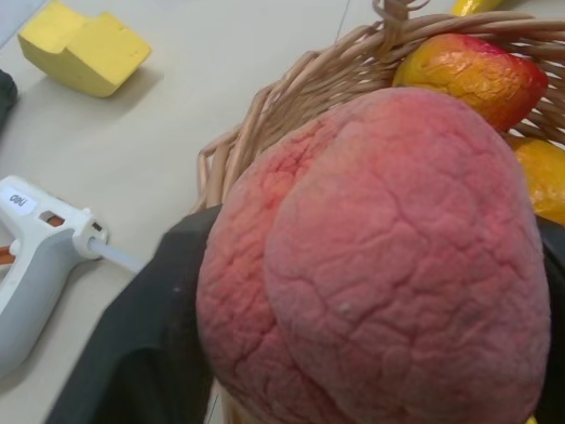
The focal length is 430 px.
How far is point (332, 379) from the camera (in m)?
0.057
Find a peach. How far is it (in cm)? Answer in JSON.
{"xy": [377, 269], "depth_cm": 5.4}
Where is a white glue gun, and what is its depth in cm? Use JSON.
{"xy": [22, 269], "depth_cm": 22.9}
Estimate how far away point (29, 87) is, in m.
0.391
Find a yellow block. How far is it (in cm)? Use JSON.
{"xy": [83, 49], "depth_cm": 31.7}
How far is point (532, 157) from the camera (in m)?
0.187
